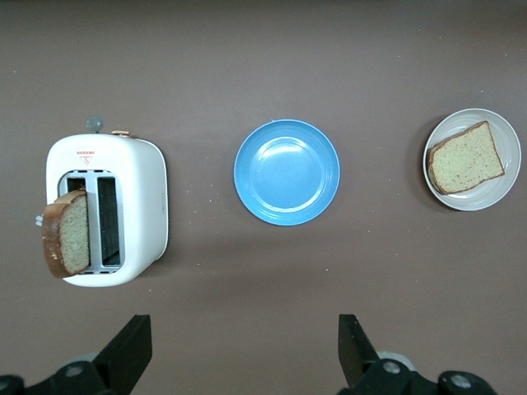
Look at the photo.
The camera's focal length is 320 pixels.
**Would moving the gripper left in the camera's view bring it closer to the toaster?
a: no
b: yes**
b

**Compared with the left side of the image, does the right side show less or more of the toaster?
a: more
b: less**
b

